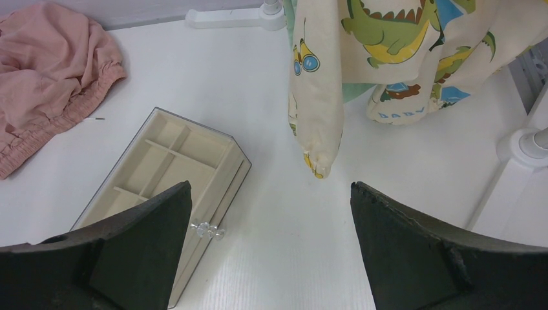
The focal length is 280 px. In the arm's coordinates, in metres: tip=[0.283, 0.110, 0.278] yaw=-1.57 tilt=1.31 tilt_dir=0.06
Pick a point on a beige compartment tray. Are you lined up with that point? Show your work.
Beige compartment tray: pixel (178, 152)
Where the gripper would land if lowered vertically: (308, 244)
Error right in the image ≈ -0.169 m
Error up in the image ≈ 0.117 m
Image right, in the arm's axes = (cos(yaw), sin(yaw)) = (cos(-1.57), sin(-1.57)) = (0.001, -1.000)
Image up, in the arm's axes = (-sin(yaw), cos(yaw)) = (1.000, 0.001)
Move = error right * image right + error up * image up = -0.169 * (0.001, -1.000) + 0.117 * (1.000, 0.001) = (0.117, 0.169) m
Goal = tip + move = (0.283, 0.110) + (0.117, 0.169) = (0.400, 0.279) m
Length of the move = sqrt(0.117^2 + 0.169^2) = 0.206 m
Lined up (within 0.02 m)? 0.206 >= 0.02, so no
